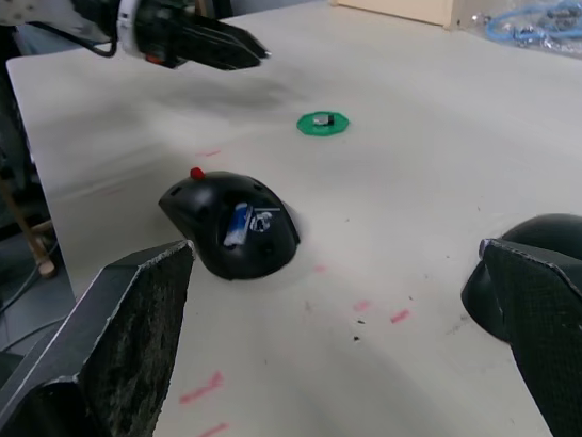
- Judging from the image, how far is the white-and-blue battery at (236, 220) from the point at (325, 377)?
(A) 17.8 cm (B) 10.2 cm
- B
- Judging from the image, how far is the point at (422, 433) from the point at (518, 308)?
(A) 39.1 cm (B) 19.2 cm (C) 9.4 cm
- C
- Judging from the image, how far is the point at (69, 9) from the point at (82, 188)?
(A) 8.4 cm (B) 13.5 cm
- B
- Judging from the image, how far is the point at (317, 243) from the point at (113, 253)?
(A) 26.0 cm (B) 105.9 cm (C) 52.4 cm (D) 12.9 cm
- D
